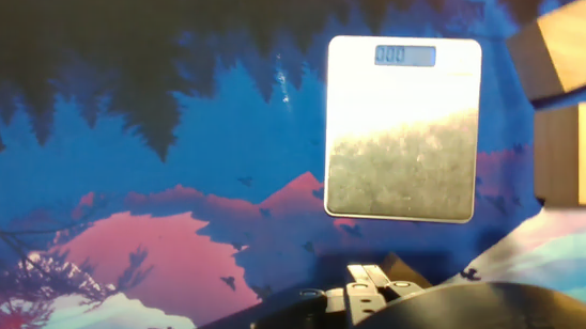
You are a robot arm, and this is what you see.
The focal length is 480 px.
Tell me the distance from the viewpoint to the scale.
A. 22.4 cm
B. 14.6 cm
C. 9.6 cm
D. 34.2 cm
D
Find the true width of the scale.
A. 5.0 cm
B. 10.6 cm
C. 2.3 cm
D. 1.1 cm
B
From this vantage point, how far off is the cube @ (565, 47)?
A. 30.0 cm
B. 15.0 cm
A
